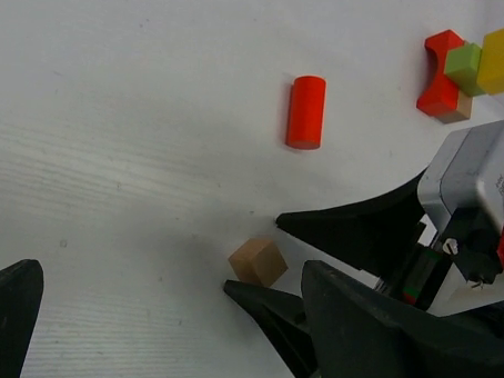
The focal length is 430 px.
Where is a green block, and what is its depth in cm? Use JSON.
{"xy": [464, 59], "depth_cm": 39.2}
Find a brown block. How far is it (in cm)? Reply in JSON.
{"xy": [256, 262], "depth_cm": 28.0}
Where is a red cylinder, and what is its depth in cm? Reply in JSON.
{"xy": [306, 112], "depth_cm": 31.5}
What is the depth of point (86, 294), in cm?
24.6
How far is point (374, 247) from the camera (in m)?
0.275
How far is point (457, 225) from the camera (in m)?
0.169
